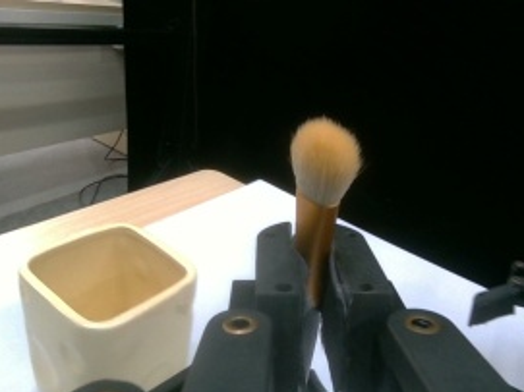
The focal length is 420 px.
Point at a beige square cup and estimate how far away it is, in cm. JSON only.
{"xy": [105, 284], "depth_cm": 30.4}
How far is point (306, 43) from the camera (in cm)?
109.7
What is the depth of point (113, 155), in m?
2.052
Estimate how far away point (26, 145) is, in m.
1.491
